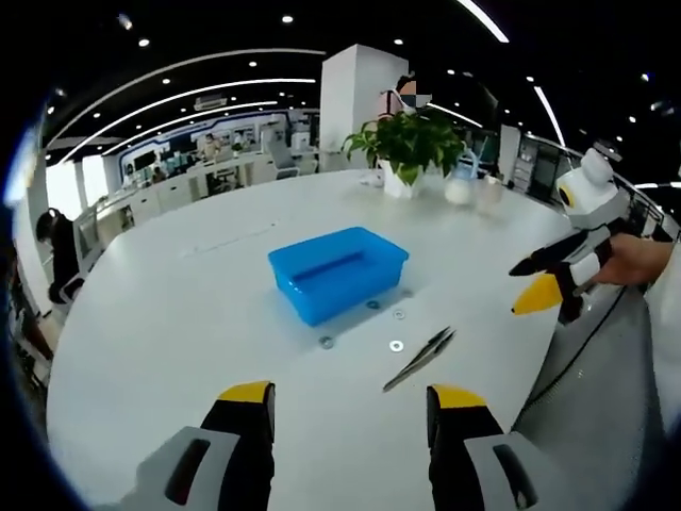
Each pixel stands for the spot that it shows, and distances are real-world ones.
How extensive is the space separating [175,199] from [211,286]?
227.1 cm

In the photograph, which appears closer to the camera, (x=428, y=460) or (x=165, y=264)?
(x=428, y=460)

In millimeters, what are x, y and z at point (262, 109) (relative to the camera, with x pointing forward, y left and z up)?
(3822, 2049, 3824)

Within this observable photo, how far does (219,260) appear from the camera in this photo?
0.39 metres

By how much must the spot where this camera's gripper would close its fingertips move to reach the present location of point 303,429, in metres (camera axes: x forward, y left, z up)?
(0.048, 0.046, -0.080)

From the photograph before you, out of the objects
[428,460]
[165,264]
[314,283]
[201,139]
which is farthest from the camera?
[201,139]

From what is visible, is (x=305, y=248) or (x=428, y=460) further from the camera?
(x=305, y=248)

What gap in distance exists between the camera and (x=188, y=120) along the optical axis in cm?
307.9

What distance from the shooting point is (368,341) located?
25.0cm

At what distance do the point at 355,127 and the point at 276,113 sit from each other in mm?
3032

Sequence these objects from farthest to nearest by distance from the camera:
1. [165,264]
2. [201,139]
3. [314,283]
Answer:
1. [201,139]
2. [165,264]
3. [314,283]

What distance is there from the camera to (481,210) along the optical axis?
2.268 ft

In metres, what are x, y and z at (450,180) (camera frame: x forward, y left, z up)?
(0.688, -0.353, 0.334)

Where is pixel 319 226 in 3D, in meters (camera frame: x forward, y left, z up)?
(0.512, 0.073, 0.113)

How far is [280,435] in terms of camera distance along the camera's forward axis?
0.508 ft

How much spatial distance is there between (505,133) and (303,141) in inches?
194.91

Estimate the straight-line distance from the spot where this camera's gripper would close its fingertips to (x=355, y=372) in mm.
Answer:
109

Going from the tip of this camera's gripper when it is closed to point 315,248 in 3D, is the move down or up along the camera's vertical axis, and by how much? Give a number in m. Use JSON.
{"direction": "up", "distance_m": 0.099}

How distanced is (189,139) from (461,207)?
5380 millimetres

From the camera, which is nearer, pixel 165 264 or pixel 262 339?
pixel 262 339

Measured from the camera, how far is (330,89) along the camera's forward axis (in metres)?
2.43

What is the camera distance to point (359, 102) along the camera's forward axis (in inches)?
89.21

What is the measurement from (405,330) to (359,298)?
0.242 ft

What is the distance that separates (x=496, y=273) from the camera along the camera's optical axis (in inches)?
14.53

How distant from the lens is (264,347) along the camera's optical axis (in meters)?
0.24

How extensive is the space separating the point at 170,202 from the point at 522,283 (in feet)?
8.89

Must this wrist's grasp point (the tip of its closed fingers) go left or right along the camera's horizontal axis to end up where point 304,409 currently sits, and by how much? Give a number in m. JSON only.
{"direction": "left", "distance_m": 0.047}
